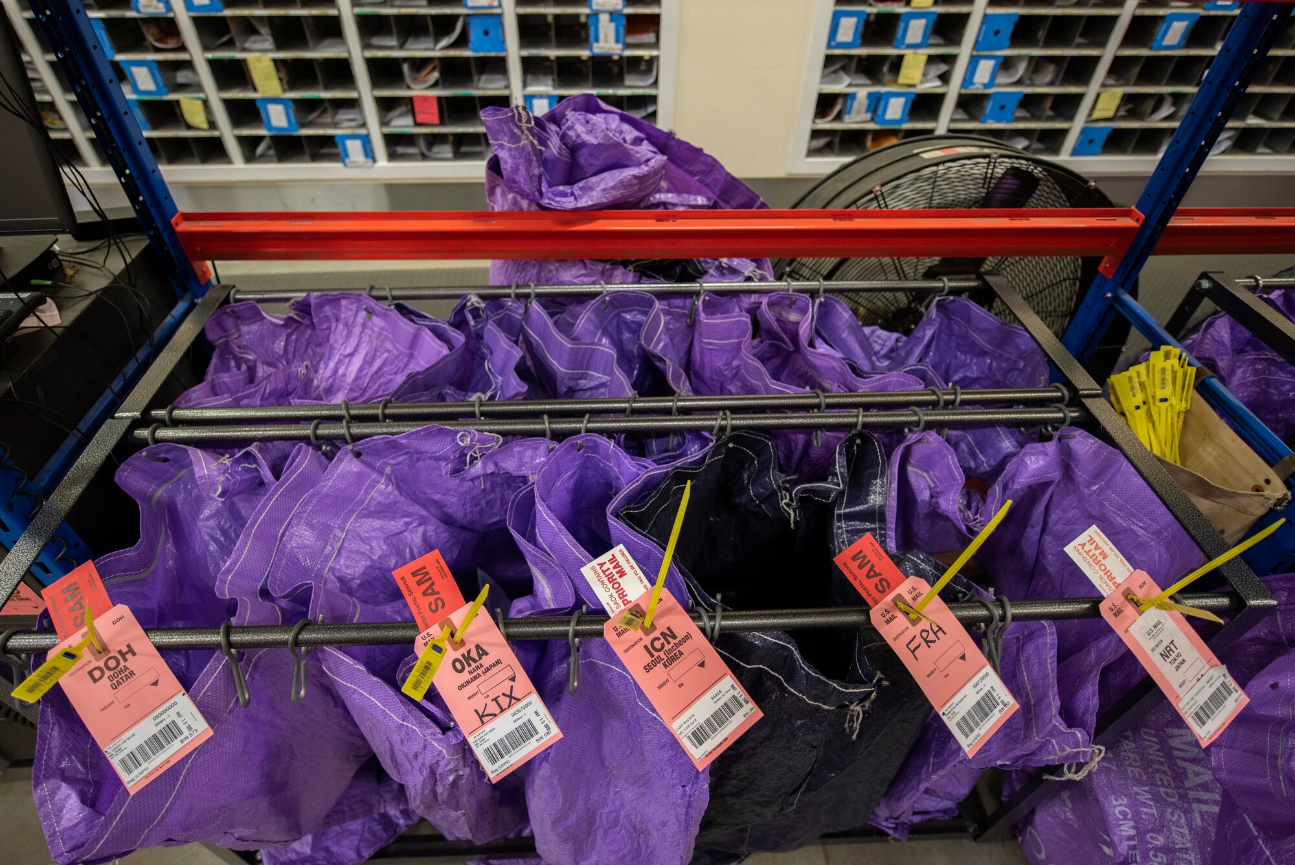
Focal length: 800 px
From the image, the width of the pink shipping tag at pixel (132, 700) is estimated at 9.9 cm.
Measured from the camera, the closer of the black industrial fan and the s-hook at pixel (299, 659) is the s-hook.
The span of the bundle of yellow zip ties from edge to edge is 15.3 cm.
Judging from the image, the barcode on tag at pixel (155, 738) is about 9.5 cm long.
Of the pink shipping tag at pixel (132, 700) and the bundle of yellow zip ties, nearest the camera position is the pink shipping tag.
